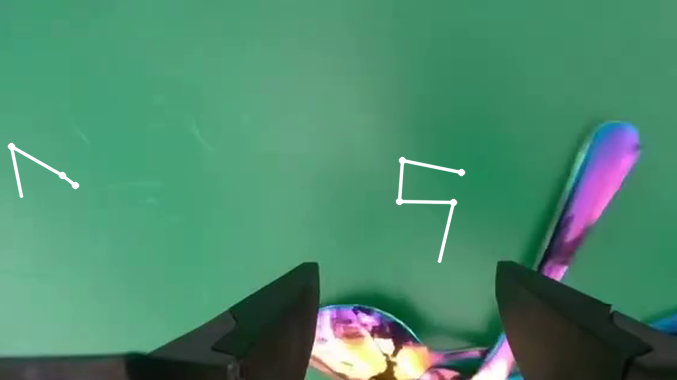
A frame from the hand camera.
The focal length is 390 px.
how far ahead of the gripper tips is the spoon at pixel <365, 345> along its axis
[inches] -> 2.1 inches.
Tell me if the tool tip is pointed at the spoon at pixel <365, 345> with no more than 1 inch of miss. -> Nope.
